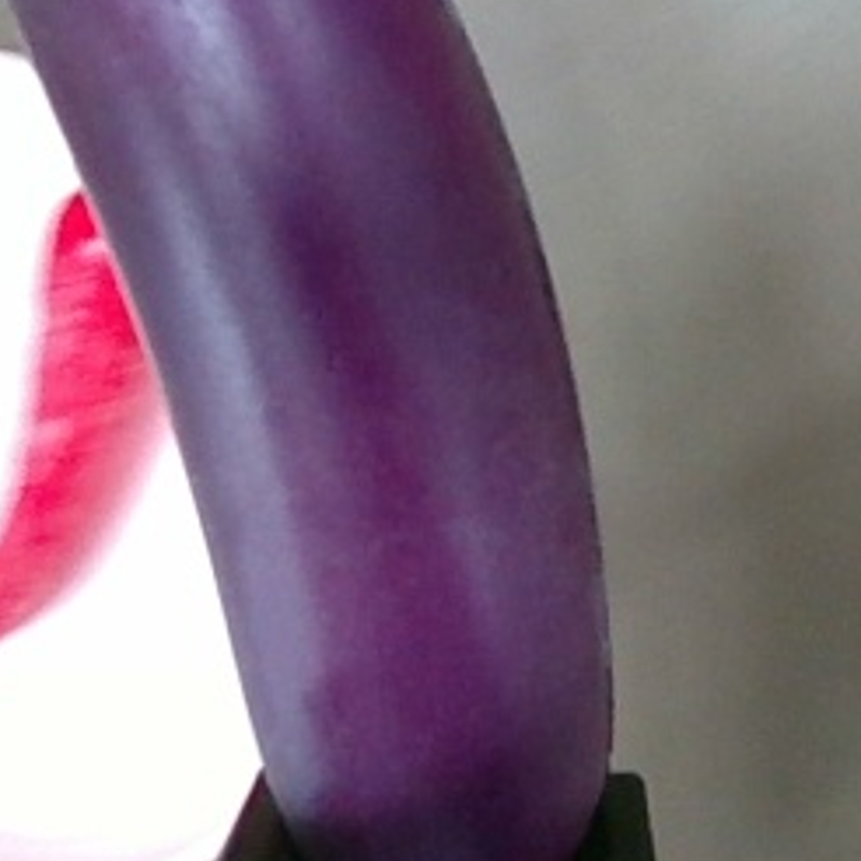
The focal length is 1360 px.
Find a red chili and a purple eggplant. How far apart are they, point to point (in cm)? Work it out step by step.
Red chili: pixel (96, 397), depth ≈ 27.8 cm
Purple eggplant: pixel (267, 92), depth ≈ 10.2 cm
Difference in the image plane ≈ 7.6 cm
Depth difference = 27.8 − 10.2 = 17.6 cm
Straight-line distance = √(difference in the image plane² + depth difference²) = √(7.6² + 17.6²) = 19.2 cm
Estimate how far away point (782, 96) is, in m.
0.275
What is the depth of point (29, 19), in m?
0.109
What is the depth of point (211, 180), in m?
0.104
